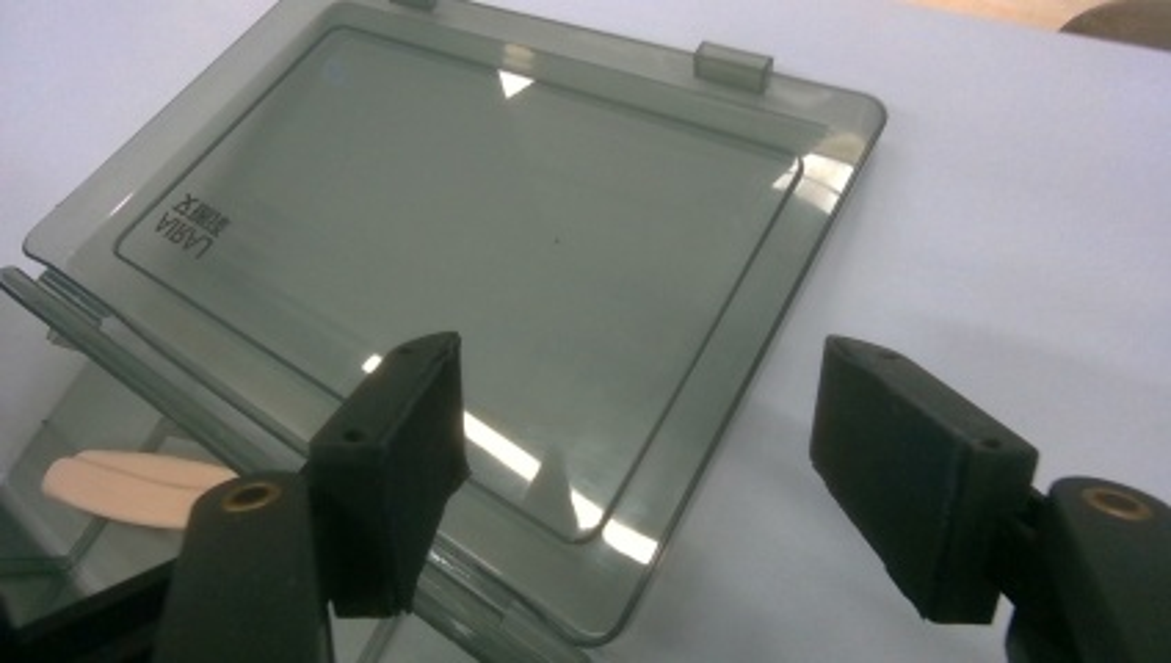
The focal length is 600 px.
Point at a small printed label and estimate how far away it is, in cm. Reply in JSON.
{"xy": [191, 225], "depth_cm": 20.6}
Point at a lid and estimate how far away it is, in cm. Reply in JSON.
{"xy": [534, 186], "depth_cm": 17.2}
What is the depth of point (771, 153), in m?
0.156
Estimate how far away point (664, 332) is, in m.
0.148
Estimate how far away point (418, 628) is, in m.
0.138
